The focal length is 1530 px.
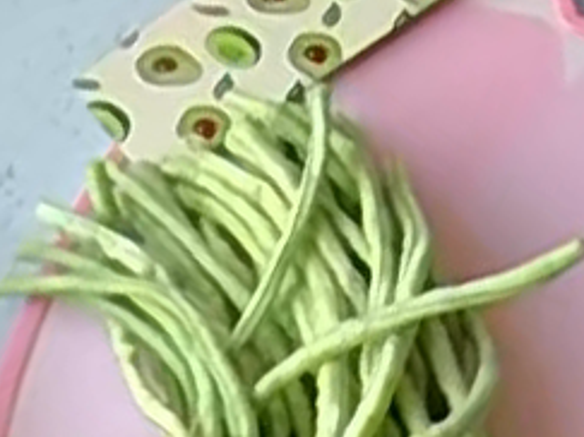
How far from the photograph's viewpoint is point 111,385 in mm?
506

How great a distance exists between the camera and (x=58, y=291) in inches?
20.83

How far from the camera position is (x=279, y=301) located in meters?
0.508

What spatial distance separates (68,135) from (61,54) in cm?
4.3

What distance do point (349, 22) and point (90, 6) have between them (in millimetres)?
109

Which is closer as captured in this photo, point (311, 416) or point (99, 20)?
point (311, 416)

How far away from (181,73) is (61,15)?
6.5 cm

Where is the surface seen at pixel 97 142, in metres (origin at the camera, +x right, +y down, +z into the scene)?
(-0.075, -0.029, 0.587)

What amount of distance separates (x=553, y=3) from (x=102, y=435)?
0.842 ft

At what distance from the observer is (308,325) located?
1.622 ft

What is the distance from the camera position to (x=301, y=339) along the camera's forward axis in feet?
1.623

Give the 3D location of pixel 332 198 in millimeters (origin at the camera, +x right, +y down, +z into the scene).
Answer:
(14, -7, 519)

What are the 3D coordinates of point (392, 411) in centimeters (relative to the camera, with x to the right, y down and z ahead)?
(3.2, 6.1, 48.3)

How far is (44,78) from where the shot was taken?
0.609m

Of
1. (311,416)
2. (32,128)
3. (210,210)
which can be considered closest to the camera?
(311,416)

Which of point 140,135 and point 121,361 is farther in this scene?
point 140,135

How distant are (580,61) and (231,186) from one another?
0.510ft

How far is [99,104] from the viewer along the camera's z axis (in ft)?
1.936

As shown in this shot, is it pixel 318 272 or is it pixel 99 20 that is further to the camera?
pixel 99 20

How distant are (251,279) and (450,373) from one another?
77 mm

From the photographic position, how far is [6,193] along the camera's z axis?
0.582 metres

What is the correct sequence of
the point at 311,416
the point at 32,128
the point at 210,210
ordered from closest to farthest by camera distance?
the point at 311,416 → the point at 210,210 → the point at 32,128

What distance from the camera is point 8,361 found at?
1.742 ft
